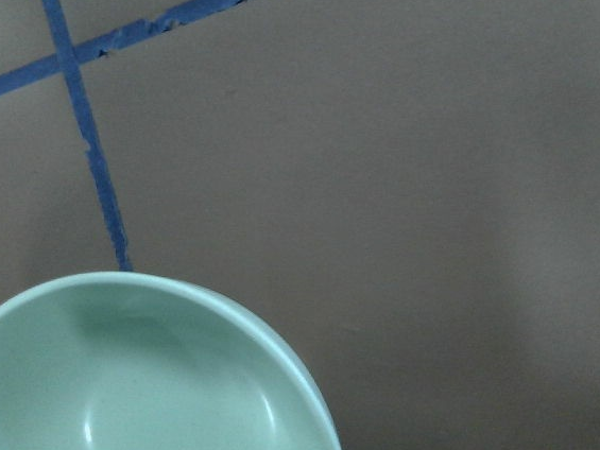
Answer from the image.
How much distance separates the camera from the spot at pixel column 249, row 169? Around 23.4 centimeters
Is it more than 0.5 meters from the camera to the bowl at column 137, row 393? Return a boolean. False
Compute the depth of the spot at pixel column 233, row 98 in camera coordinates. Around 23.1 centimeters
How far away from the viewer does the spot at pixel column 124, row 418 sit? Around 20.1 centimeters
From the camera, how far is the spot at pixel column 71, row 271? Around 26.3 centimeters
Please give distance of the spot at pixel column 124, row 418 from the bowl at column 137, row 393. Around 1.3 centimeters
